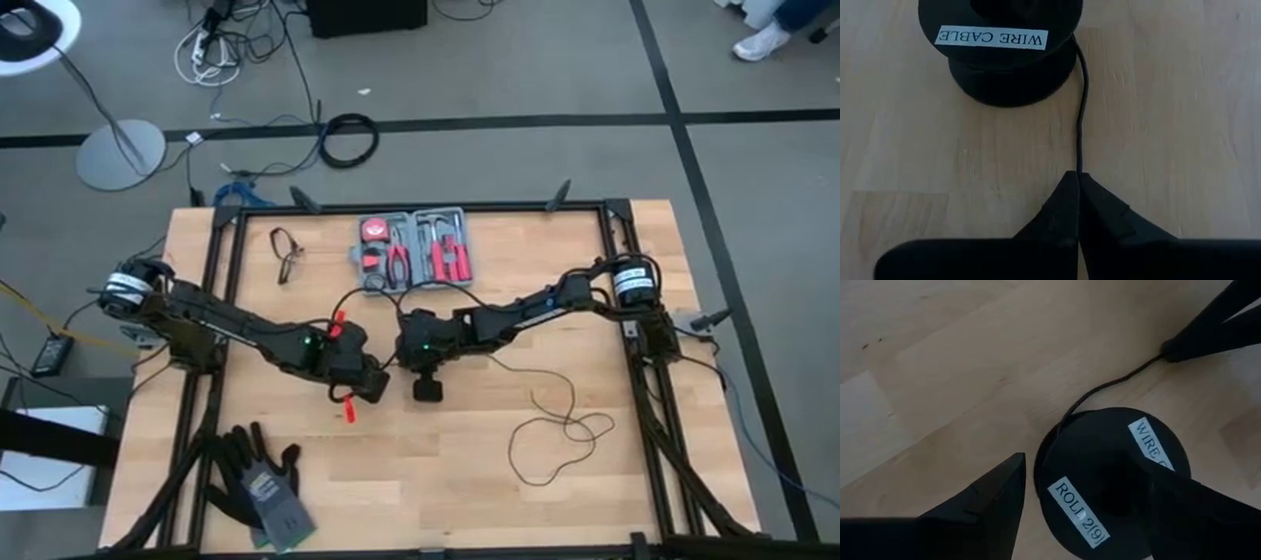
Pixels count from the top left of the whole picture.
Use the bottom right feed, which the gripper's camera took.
fingertips → the spool at (x=1113, y=485): 1.8 cm
